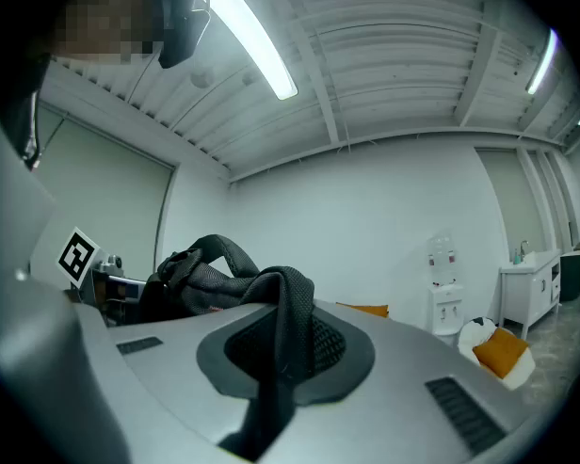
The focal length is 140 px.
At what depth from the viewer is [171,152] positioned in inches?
49.60

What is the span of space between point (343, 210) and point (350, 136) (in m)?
0.893

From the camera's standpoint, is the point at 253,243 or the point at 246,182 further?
the point at 246,182

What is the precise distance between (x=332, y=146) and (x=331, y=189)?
1.782 ft

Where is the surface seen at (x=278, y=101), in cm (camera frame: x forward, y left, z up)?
(107.5, 11.8, 125.6)

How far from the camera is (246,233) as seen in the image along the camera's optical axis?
1.944 meters

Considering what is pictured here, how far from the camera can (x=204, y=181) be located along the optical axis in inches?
68.86

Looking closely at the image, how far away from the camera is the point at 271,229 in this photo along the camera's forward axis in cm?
179.4

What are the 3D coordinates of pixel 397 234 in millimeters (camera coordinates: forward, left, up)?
(1214, -1072, -30)

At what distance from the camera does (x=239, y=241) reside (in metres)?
1.969

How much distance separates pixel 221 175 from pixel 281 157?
95.8 centimetres

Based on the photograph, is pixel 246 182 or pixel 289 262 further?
pixel 246 182

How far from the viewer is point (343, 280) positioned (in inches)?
53.59

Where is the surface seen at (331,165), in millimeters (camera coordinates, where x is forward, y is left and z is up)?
(1613, -513, 823)

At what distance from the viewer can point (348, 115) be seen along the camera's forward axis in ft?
3.979

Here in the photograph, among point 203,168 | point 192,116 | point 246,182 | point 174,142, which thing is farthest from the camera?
point 246,182

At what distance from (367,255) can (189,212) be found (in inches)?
83.62

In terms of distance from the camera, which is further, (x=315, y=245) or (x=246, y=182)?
(x=246, y=182)

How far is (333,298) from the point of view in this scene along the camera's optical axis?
1.364 metres

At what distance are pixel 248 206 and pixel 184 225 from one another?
2.946 feet

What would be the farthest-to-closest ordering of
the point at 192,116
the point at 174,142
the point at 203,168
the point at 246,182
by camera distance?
the point at 246,182, the point at 203,168, the point at 174,142, the point at 192,116

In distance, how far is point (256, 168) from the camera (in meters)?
1.866

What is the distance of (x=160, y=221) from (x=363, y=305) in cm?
247.6
